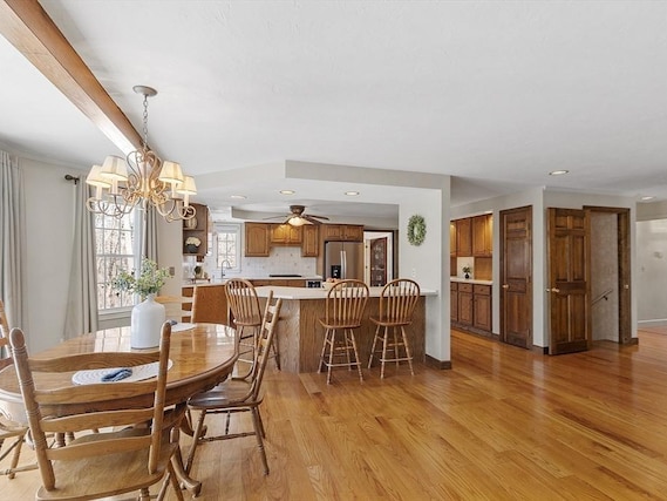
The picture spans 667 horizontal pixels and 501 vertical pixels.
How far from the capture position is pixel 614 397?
11.2ft

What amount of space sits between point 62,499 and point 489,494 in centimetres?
197

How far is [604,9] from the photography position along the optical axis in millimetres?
1488

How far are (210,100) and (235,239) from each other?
18.5 feet

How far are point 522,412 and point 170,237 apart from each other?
4563 mm

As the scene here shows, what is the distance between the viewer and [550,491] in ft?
6.69

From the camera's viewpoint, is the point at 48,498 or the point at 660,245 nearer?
the point at 48,498

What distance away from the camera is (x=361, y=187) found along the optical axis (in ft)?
13.6

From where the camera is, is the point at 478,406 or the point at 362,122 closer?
the point at 362,122

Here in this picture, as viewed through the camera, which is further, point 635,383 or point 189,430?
point 635,383

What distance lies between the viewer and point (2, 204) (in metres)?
3.17

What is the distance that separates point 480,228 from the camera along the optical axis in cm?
658

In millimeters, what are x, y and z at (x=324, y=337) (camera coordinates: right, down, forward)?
(-105, 991, 4306)

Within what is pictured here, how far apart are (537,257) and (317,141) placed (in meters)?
3.69

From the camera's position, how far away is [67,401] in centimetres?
132

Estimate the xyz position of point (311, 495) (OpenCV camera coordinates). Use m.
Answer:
(-0.12, 1.31, 2.01)

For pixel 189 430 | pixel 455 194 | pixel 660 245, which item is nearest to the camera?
pixel 189 430

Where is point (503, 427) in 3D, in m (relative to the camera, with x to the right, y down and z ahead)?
(1.27, 1.32, 2.80)

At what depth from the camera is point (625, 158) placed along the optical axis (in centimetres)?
363

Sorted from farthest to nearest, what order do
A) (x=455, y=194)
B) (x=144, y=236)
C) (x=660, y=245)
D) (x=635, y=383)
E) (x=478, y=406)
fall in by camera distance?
(x=660, y=245), (x=455, y=194), (x=144, y=236), (x=635, y=383), (x=478, y=406)

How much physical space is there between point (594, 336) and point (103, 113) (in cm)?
695

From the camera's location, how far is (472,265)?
7.10 meters

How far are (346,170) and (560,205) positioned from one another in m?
3.33
